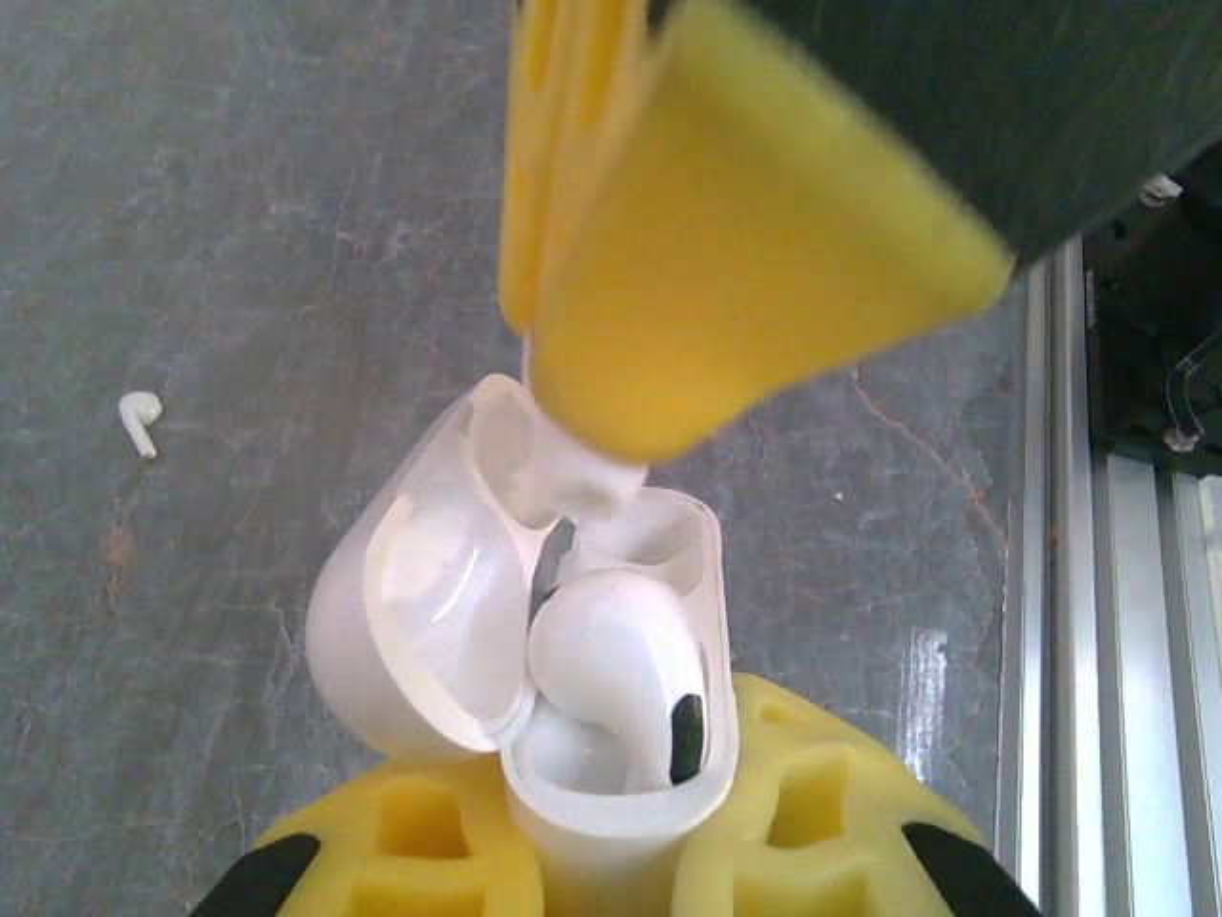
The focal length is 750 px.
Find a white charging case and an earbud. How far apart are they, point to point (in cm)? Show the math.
White charging case: pixel (417, 621), depth ≈ 6.1 cm
Earbud: pixel (613, 654), depth ≈ 6.3 cm
Gap across the image ≈ 1.6 cm
Depth gap = 6.3 - 6.1 = 0.2 cm
Distance = √(gap across the image² + depth gap²) = √(1.6² + 0.2²) = 1.6 cm
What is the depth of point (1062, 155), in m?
0.05
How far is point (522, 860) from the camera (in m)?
0.06
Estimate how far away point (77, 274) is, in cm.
38.4
